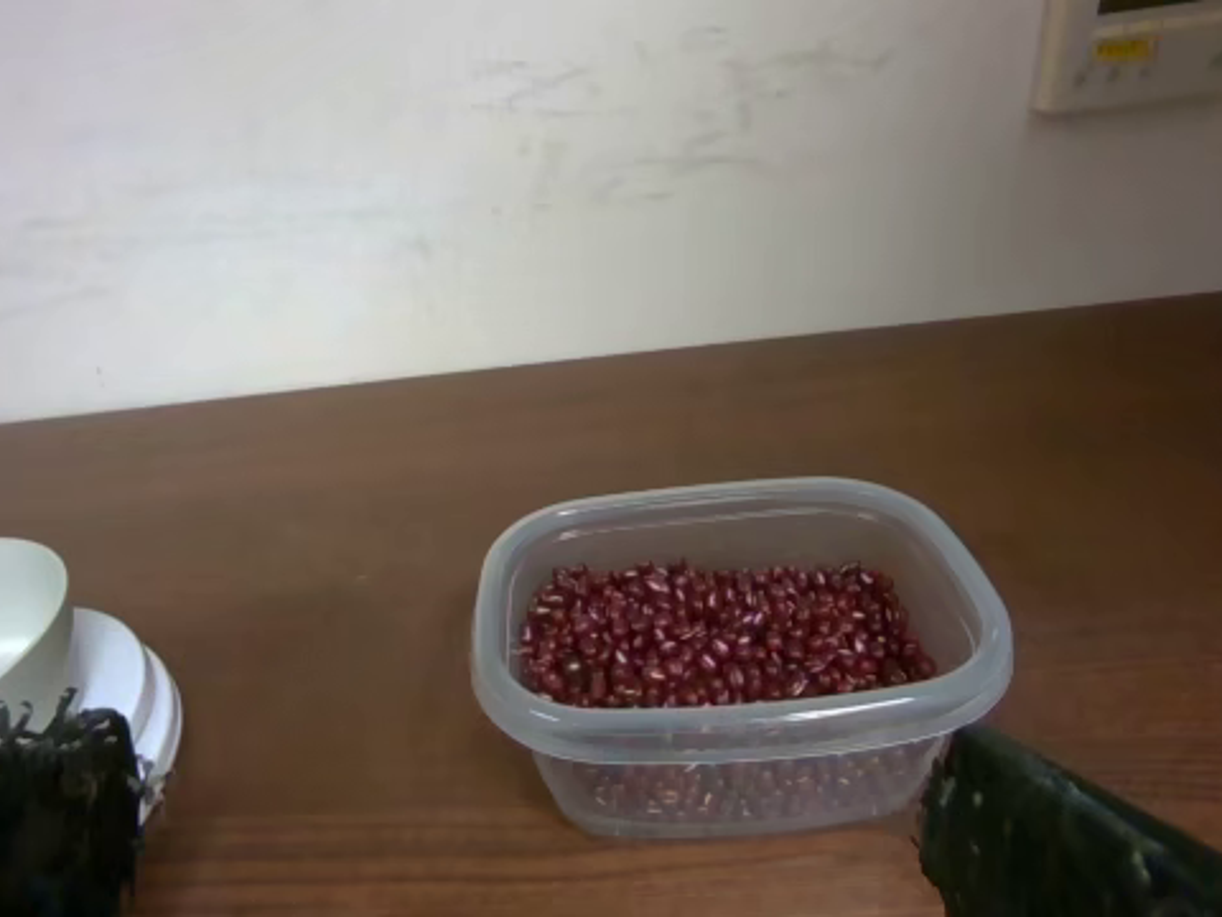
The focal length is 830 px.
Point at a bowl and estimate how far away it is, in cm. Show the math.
Pixel: (815, 762)
Endpoints: (472, 679), (1010, 637)
Size in the image = √((1010 - 472)² + (679 - 637)²) = 540 px
Actual size ≈ 15.6 cm
Depth = focal length × actual size / size in the image = 830 × 15.6 / 540 = 24.0 cm
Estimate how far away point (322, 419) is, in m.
0.59
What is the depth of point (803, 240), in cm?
58.8
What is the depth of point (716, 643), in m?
0.28
